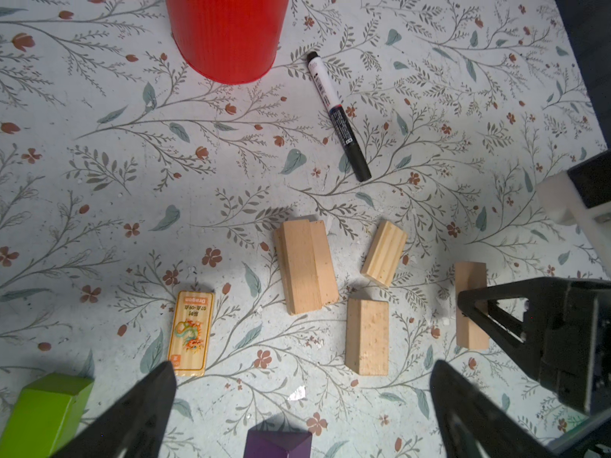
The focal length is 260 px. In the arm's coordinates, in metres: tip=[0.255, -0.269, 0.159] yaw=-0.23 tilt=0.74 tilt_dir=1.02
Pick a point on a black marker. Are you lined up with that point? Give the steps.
Black marker: pixel (316, 65)
Spot straight below the gripper: (254, 328)
Offset right in the picture ≈ 0.054 m
Offset up in the picture ≈ 0.255 m
Picture right, in the arm's axes = (cos(yaw), sin(yaw)) = (cos(-0.23), sin(-0.23)) = (0.974, -0.228)
Picture up, in the arm's axes = (-sin(yaw), cos(yaw)) = (0.228, 0.974)
Move = offset right * picture right + offset up * picture up = 0.054 * (0.974, -0.228) + 0.255 * (0.228, 0.974) = (0.111, 0.236) m
Goal = tip + move = (0.255, -0.269) + (0.111, 0.236) = (0.366, -0.033) m
Distance to move = sqrt(0.111^2 + 0.236^2) = 0.261 m
Lined up (within 0.02 m)? 0.261 >= 0.02, so no
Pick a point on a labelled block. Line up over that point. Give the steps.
Labelled block: pixel (367, 329)
Spot straight below the gripper: (254, 328)
Offset right in the picture ≈ 0.096 m
Offset up in the picture ≈ -0.002 m
Picture right, in the arm's axes = (cos(yaw), sin(yaw)) = (cos(-0.23), sin(-0.23)) = (0.974, -0.228)
Picture up, in the arm's axes = (-sin(yaw), cos(yaw)) = (0.228, 0.974)
Move = offset right * picture right + offset up * picture up = 0.096 * (0.974, -0.228) + (-0.002) * (0.228, 0.974) = (0.093, -0.024) m
Goal = tip + move = (0.255, -0.269) + (0.093, -0.024) = (0.348, -0.293) m
Distance to move = sqrt(0.093^2 + (-0.024)^2) = 0.096 m
Lined up already (within 0.02 m)? 0.096 >= 0.02, so no
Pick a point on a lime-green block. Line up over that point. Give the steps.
Lime-green block: pixel (43, 422)
Spot straight below the gripper: (254, 328)
Offset right in the picture ≈ -0.133 m
Offset up in the picture ≈ -0.046 m
Picture right, in the arm's axes = (cos(yaw), sin(yaw)) = (cos(-0.23), sin(-0.23)) = (0.974, -0.228)
Picture up, in the arm's axes = (-sin(yaw), cos(yaw)) = (0.228, 0.974)
Move = offset right * picture right + offset up * picture up = -0.133 * (0.974, -0.228) + (-0.046) * (0.228, 0.974) = (-0.140, -0.014) m
Goal = tip + move = (0.255, -0.269) + (-0.140, -0.014) = (0.115, -0.283) m
Distance to move = sqrt((-0.140)^2 + (-0.014)^2) = 0.141 m
Lined up already (within 0.02 m)? 0.141 >= 0.02, so no
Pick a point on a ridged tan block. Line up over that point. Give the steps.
Ridged tan block: pixel (390, 241)
Spot straight below the gripper: (254, 328)
Offset right in the picture ≈ 0.135 m
Offset up in the picture ≈ 0.078 m
Picture right, in the arm's axes = (cos(yaw), sin(yaw)) = (cos(-0.23), sin(-0.23)) = (0.974, -0.228)
Picture up, in the arm's axes = (-sin(yaw), cos(yaw)) = (0.228, 0.974)
Move = offset right * picture right + offset up * picture up = 0.135 * (0.974, -0.228) + 0.078 * (0.228, 0.974) = (0.149, 0.045) m
Goal = tip + move = (0.255, -0.269) + (0.149, 0.045) = (0.404, -0.224) m
Distance to move = sqrt(0.149^2 + 0.045^2) = 0.156 m
Lined up already (within 0.02 m)? 0.156 >= 0.02, so no
